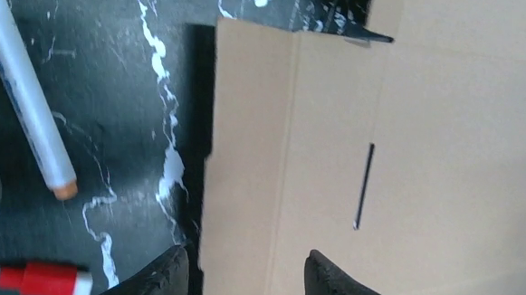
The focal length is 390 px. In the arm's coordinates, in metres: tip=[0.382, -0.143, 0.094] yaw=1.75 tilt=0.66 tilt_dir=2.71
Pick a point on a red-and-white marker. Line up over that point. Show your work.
Red-and-white marker: pixel (43, 280)
Going straight down, the gripper lands at: (190, 193)
Gap right in the picture ≈ -0.077 m
Gap up in the picture ≈ -0.031 m
Picture right, in the arm's axes = (cos(yaw), sin(yaw)) = (cos(1.75), sin(1.75)) = (-0.178, 0.984)
Picture up, in the arm's axes = (-sin(yaw), cos(yaw)) = (-0.984, -0.178)
Move = gap right · picture right + gap up · picture up = -0.077 · (-0.178, 0.984) + (-0.031) · (-0.984, -0.178) = (0.044, -0.070) m
Target = tip + move = (0.382, -0.143) + (0.044, -0.070) = (0.426, -0.213) m
Distance to move = √(0.044² + (-0.070)²) = 0.083 m
Lined up before the move (within 0.02 m)? 0.083 ≥ 0.02, so no
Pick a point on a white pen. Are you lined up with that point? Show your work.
White pen: pixel (33, 113)
Going straight down, the gripper lands at: (190, 193)
Gap right in the picture ≈ -0.069 m
Gap up in the picture ≈ 0.047 m
Picture right, in the arm's axes = (cos(yaw), sin(yaw)) = (cos(1.75), sin(1.75)) = (-0.178, 0.984)
Picture up, in the arm's axes = (-sin(yaw), cos(yaw)) = (-0.984, -0.178)
Move = gap right · picture right + gap up · picture up = -0.069 · (-0.178, 0.984) + 0.047 · (-0.984, -0.178) = (-0.034, -0.076) m
Target = tip + move = (0.382, -0.143) + (-0.034, -0.076) = (0.348, -0.219) m
Distance to move = √((-0.034)² + (-0.076)²) = 0.083 m
Lined up (within 0.02 m)? 0.083 ≥ 0.02, so no
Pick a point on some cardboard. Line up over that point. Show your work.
Cardboard: pixel (491, 104)
Going straight down, the gripper lands at: (190, 193)
Gap right in the picture ≈ 0.225 m
Gap up in the picture ≈ 0.040 m
Picture right, in the arm's axes = (cos(yaw), sin(yaw)) = (cos(1.75), sin(1.75)) = (-0.178, 0.984)
Picture up, in the arm's axes = (-sin(yaw), cos(yaw)) = (-0.984, -0.178)
Move = gap right · picture right + gap up · picture up = 0.225 · (-0.178, 0.984) + 0.040 · (-0.984, -0.178) = (-0.079, 0.214) m
Target = tip + move = (0.382, -0.143) + (-0.079, 0.214) = (0.303, 0.071) m
Distance to move = √((-0.079)² + 0.214²) = 0.228 m
Lined up before the move (within 0.02 m)? 0.228 ≥ 0.02, so no
